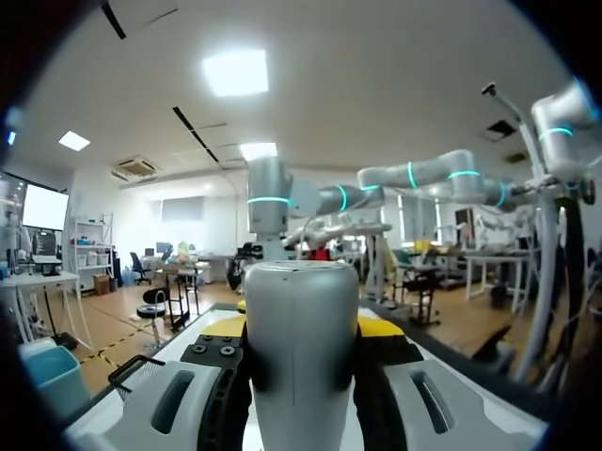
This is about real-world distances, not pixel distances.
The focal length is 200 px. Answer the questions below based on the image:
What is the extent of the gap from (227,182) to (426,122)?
4173 mm

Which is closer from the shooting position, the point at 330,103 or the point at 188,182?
the point at 330,103

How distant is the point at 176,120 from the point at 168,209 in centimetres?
334.2

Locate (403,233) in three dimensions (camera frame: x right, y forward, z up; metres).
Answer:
(2.443, 4.598, -0.026)

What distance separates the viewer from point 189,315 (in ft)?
7.365

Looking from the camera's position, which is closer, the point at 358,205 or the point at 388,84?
the point at 358,205

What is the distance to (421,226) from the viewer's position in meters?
4.262

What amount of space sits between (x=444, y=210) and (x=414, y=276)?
292.6cm

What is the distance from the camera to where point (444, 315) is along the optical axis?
2.015 metres

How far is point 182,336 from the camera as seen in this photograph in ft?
1.317

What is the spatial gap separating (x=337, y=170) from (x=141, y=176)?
4.493m

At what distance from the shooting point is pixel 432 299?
187.1 cm

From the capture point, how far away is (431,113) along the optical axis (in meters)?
1.896

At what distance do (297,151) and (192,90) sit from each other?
2160mm

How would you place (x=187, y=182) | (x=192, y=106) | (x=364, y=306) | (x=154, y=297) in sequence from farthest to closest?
(x=187, y=182) → (x=192, y=106) → (x=154, y=297) → (x=364, y=306)

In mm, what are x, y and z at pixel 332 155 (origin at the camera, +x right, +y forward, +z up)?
(498, 3502, 1436)

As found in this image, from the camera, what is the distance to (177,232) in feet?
14.501

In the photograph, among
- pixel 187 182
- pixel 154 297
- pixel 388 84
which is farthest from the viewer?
pixel 187 182

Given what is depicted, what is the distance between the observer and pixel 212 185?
4319 mm

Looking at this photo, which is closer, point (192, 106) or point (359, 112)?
point (192, 106)

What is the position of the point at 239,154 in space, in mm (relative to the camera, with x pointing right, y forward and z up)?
(-1197, 3267, 1409)

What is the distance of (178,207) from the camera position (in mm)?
4481

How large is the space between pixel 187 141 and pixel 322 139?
2.150 meters
